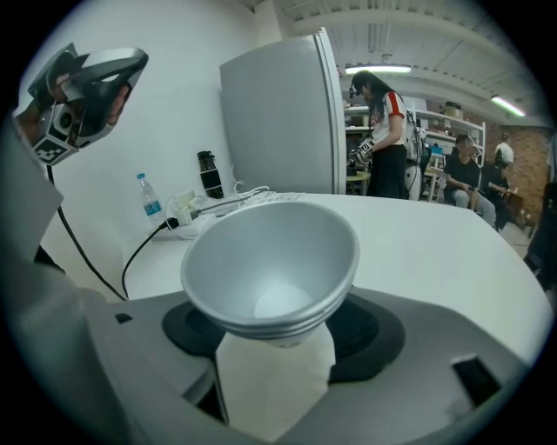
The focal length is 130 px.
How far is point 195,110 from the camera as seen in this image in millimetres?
498

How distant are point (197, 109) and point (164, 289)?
81.7cm

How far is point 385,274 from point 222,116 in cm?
99.9

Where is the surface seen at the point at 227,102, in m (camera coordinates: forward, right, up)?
(0.512, -0.261, 0.607)

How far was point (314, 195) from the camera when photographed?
522mm

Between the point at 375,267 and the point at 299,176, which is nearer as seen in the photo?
the point at 375,267

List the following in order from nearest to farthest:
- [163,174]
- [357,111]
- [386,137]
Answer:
[163,174] < [386,137] < [357,111]

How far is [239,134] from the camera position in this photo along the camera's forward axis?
0.583 meters

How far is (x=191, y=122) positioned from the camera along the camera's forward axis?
1.640 feet

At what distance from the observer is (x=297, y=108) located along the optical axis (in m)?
0.454

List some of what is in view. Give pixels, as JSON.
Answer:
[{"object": "cup", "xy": [269, 262]}]

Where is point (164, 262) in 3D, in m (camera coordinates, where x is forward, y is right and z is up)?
(0.244, -0.271, -0.101)

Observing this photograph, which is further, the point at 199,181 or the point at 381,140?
the point at 381,140

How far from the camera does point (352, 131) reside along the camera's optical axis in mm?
2423

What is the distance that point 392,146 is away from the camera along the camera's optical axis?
2.313 feet

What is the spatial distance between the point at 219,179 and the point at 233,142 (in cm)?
20.8

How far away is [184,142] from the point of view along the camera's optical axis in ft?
1.644

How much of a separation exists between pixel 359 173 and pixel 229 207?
4.134 ft
